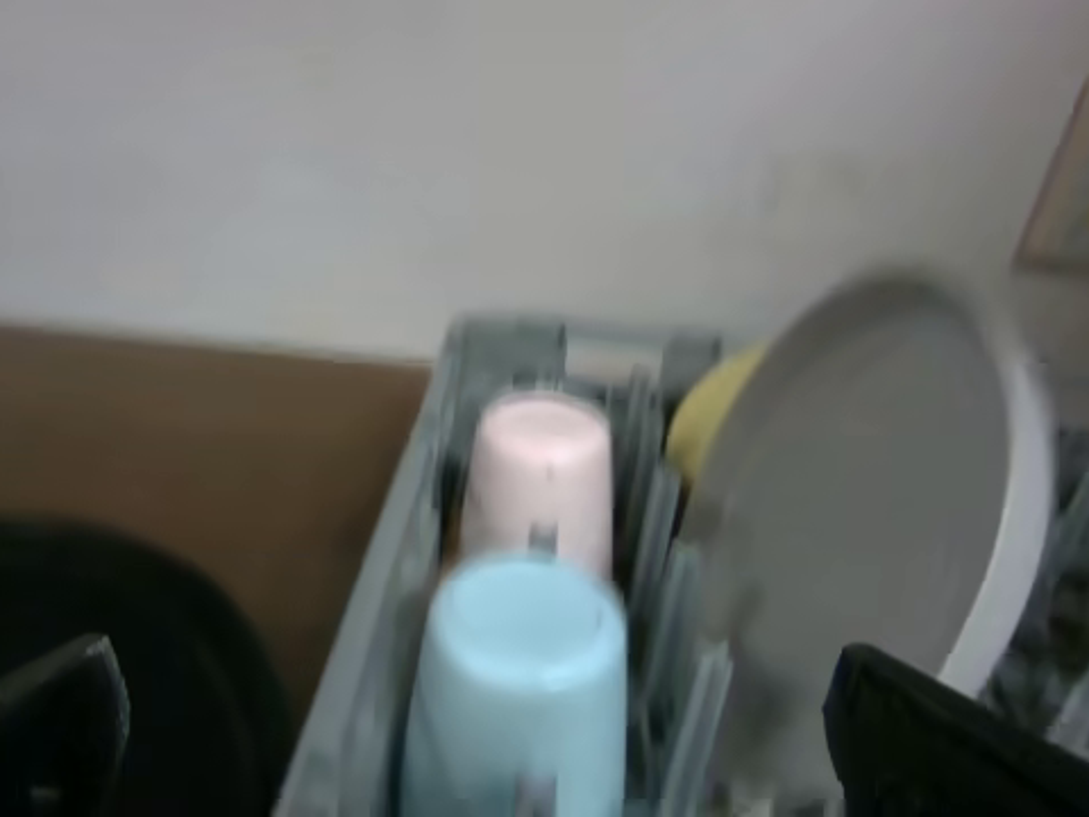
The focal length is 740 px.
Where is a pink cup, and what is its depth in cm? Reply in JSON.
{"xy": [536, 500], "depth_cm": 30.0}
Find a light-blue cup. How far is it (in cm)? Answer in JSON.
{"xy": [516, 711], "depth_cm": 20.0}
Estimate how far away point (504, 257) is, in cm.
59.6
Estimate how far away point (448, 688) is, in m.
0.208
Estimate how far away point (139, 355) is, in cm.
62.4
